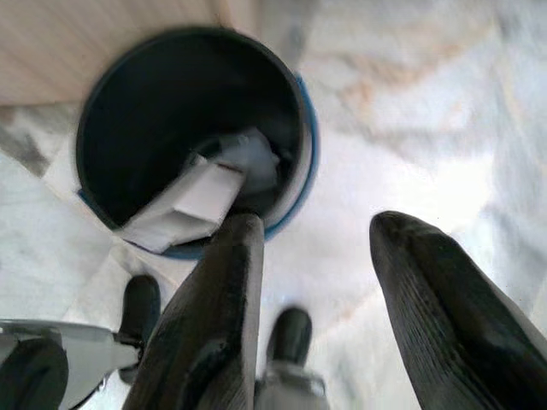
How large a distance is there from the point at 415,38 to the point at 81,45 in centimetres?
61.0

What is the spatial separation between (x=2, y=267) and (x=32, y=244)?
3.11 inches

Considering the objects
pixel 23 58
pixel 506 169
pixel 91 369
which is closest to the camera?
pixel 91 369

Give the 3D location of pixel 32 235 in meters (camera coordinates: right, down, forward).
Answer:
(-0.503, 0.069, 0.718)

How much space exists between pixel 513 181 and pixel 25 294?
987 mm

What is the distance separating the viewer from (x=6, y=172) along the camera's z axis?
0.75m

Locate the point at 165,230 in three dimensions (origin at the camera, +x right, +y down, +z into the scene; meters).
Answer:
(-0.129, 0.034, 0.412)

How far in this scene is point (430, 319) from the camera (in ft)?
0.21

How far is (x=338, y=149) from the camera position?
0.68 metres

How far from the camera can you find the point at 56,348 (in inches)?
13.51

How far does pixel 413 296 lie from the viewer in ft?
0.23

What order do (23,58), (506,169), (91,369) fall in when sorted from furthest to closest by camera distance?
(506,169)
(23,58)
(91,369)

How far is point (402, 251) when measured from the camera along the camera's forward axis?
75mm

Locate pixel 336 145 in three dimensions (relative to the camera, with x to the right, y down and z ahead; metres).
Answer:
(0.124, -0.111, 0.678)

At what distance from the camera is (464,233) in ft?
2.10

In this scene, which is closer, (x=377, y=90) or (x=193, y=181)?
(x=193, y=181)

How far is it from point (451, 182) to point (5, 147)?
3.080 feet

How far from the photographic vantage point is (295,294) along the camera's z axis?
2.113ft

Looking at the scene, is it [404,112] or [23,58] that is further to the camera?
[404,112]

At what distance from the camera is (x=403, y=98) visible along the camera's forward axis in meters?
0.68

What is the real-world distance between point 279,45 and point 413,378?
0.75 metres

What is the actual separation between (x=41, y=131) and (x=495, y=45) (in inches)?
37.95

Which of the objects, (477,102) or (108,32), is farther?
(477,102)
